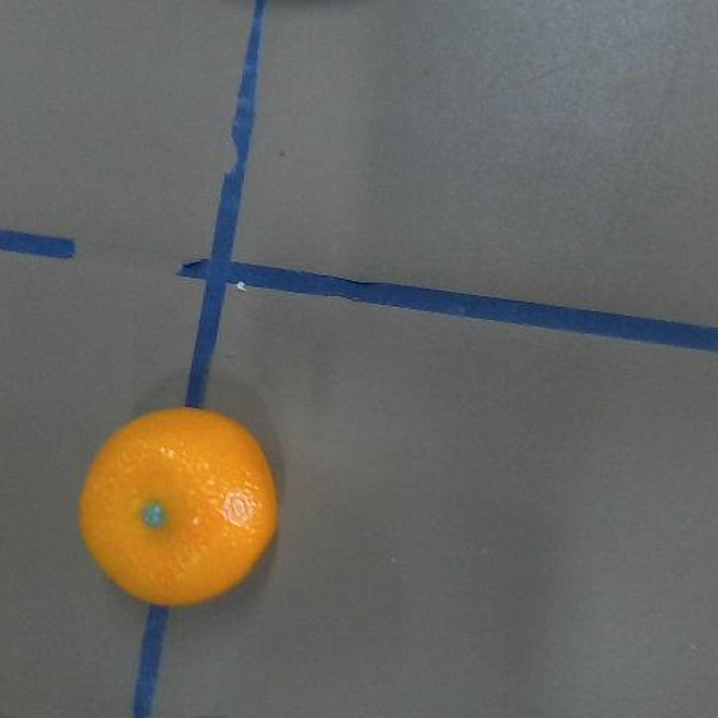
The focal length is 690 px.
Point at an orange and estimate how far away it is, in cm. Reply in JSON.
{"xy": [177, 501], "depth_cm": 25.7}
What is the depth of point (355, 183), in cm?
31.1
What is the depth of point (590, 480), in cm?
29.0
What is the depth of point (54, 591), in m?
0.318
